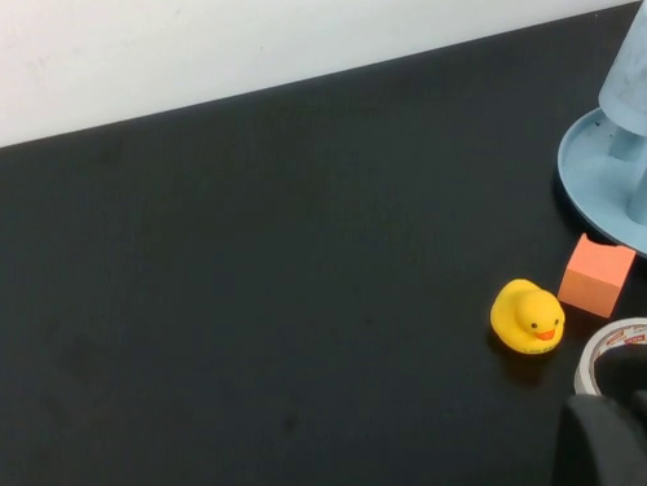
What's the distance from my viewpoint to the surface at column 445, row 23, in centimetres? Roughly is fine.
Somewhere near 72 cm.
what is distance of the surface at column 545, row 443 to the camera
Answer in centimetres. Roughly is fine.
Approximately 47 cm.
In this picture, how far from the camera is the surface at column 130, row 393, in centimetres? Roughly is fine.
Looks like 49 cm.
What's the depth of the surface at column 610, row 379 in this frame, in centimetres? Roughly is fine.
50 cm, roughly.
distance camera the surface at column 575, row 459
Answer in centimetres. Roughly is fine.
It's roughly 11 cm from the lens.
How much distance separates the camera from the surface at column 347, row 12, in centimetres? Roughly is fine.
That's 67 cm.
